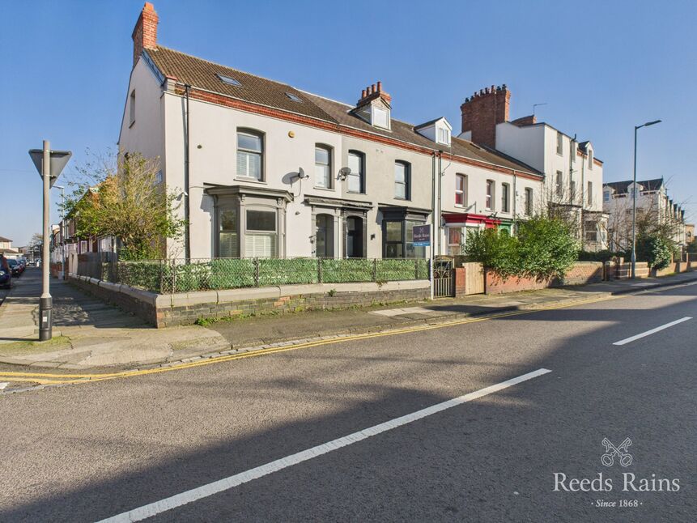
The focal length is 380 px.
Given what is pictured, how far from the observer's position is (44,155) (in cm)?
778

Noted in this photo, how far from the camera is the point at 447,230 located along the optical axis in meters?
21.8

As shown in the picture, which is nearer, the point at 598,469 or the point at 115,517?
the point at 115,517

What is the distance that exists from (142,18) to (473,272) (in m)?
17.3

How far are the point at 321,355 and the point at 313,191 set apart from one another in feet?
35.4

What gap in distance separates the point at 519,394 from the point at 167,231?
11411mm

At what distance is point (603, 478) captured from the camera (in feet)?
9.85

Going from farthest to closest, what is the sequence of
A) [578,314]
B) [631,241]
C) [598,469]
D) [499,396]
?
[631,241], [578,314], [499,396], [598,469]

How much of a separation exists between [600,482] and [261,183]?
14084mm

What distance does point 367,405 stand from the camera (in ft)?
14.6

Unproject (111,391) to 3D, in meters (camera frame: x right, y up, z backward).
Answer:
(-3.14, -1.72, -5.08)

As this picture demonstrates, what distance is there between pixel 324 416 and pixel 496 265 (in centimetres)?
1389

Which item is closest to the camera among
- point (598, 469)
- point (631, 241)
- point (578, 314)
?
point (598, 469)

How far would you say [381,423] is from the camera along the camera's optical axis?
396 centimetres

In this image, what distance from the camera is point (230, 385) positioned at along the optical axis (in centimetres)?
524

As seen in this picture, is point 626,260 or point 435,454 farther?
point 626,260

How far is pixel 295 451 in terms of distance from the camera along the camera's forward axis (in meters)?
3.43

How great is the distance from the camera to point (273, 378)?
553 centimetres

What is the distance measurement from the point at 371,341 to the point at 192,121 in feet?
34.3

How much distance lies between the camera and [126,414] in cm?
431

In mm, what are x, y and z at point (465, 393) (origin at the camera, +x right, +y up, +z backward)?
(1465, -1642, -4793)

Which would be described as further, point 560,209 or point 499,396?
point 560,209

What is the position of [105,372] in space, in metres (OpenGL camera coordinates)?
(-3.75, -1.72, -5.94)
